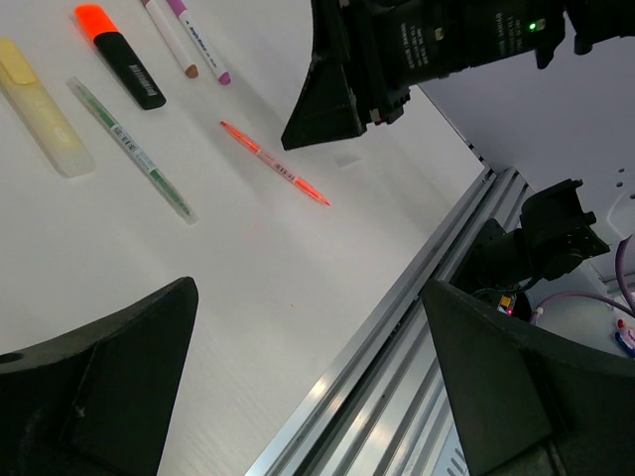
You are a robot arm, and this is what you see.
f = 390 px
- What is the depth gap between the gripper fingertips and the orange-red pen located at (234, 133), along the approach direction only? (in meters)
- About 0.248 meters along the axis.
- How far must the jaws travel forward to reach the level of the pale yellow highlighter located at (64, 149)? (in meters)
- 0.152 meters in the pointing direction.
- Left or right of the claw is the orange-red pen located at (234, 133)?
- Hmm, left.
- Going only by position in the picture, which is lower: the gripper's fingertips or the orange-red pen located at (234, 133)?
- The gripper's fingertips are lower in the picture.
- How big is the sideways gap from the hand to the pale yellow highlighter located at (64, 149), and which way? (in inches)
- Around 7.3 inches left.
